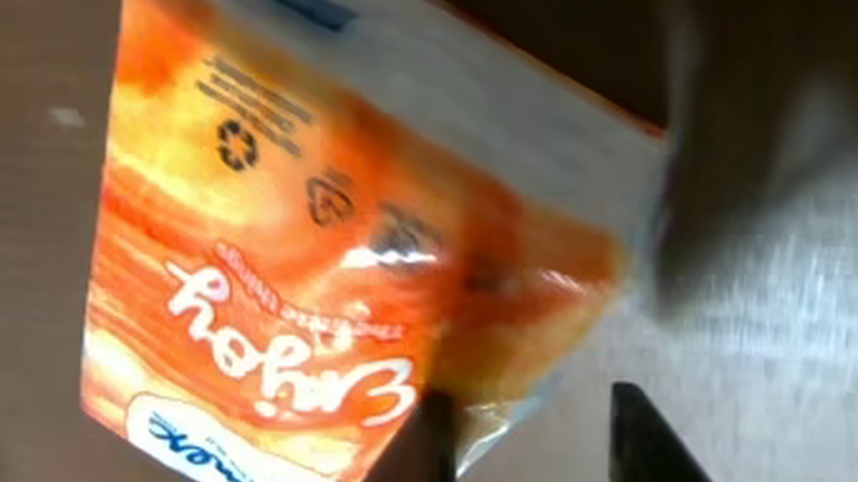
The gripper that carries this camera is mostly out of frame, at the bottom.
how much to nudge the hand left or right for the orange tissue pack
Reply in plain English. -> 1.2 centimeters left, roughly.
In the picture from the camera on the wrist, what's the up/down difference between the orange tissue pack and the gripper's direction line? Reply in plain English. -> Should be 3.7 centimeters up.
